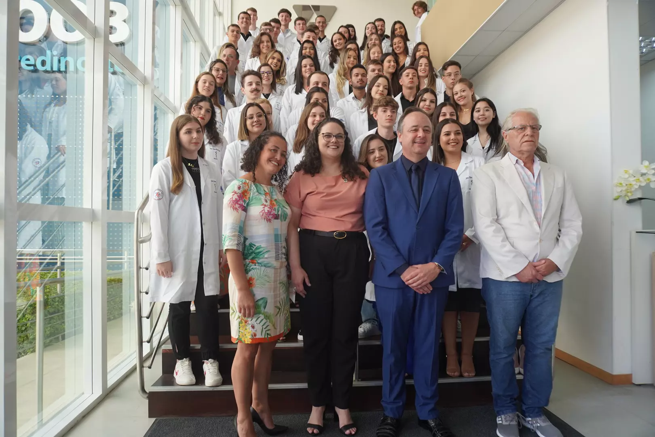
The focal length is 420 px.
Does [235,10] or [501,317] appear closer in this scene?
[501,317]

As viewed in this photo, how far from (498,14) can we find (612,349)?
3.36m

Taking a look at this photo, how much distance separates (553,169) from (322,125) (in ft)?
4.59

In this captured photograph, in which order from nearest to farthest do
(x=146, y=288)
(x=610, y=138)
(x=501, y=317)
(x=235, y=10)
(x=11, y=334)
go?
(x=11, y=334) → (x=501, y=317) → (x=610, y=138) → (x=146, y=288) → (x=235, y=10)

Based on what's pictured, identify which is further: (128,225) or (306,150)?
(128,225)

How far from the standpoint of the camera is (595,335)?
334cm

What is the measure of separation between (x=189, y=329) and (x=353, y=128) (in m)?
2.53

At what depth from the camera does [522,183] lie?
2.44 metres

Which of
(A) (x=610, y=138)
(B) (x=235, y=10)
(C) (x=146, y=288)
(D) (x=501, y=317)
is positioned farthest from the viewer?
(B) (x=235, y=10)

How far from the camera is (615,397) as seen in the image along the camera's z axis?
2902 millimetres

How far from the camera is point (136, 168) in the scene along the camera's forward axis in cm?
391

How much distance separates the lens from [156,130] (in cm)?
465

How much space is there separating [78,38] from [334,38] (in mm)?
4779

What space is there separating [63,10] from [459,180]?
8.94 ft

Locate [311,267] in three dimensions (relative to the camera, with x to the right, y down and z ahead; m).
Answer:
(-0.08, 0.26, 2.27)

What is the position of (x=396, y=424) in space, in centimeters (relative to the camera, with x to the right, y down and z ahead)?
(38, 114, 232)

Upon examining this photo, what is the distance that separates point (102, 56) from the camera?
9.74ft

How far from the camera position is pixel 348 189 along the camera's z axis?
7.65ft

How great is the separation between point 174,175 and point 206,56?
20.1ft

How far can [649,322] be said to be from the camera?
3.15 metres

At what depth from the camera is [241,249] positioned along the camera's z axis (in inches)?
81.5

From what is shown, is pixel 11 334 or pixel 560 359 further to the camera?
pixel 560 359

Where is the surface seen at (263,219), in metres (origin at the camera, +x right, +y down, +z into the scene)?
(-0.32, 0.01, 2.13)
